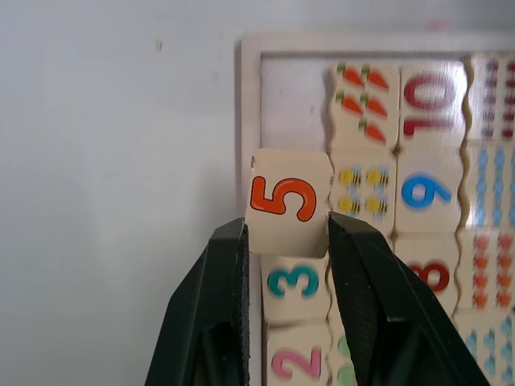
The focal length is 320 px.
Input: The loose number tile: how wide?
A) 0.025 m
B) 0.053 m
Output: A
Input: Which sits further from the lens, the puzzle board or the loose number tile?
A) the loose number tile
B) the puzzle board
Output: B
